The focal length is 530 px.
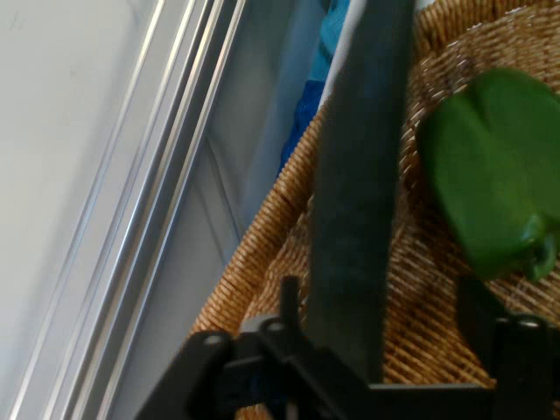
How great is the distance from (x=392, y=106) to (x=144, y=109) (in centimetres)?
27.4

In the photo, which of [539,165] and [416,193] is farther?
[416,193]

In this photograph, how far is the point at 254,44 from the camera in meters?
0.64

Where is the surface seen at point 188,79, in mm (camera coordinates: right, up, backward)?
(-74, 106, -430)

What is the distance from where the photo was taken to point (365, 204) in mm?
208

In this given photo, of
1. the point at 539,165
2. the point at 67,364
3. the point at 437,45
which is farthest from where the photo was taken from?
the point at 67,364

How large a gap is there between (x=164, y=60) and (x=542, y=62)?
288 millimetres

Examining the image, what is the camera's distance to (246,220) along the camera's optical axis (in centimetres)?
72.6

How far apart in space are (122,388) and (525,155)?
0.38 metres

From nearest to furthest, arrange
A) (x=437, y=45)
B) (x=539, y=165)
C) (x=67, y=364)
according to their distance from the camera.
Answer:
(x=539, y=165)
(x=437, y=45)
(x=67, y=364)

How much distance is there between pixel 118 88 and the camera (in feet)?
1.49

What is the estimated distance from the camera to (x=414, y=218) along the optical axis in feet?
0.85

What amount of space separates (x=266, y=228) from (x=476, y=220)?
90 mm

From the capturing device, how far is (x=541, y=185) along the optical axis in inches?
7.89

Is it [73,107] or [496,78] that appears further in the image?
[73,107]

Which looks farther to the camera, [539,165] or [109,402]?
[109,402]

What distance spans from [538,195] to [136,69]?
34.6 centimetres

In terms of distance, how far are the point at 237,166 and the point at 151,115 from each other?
0.26 meters

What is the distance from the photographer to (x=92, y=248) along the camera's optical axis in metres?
0.42

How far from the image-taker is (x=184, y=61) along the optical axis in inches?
16.66

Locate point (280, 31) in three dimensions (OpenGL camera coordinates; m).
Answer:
(0.000, 0.230, -0.683)

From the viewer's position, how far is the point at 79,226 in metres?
0.43

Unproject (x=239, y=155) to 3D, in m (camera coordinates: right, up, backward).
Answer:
(-0.053, 0.069, -0.673)
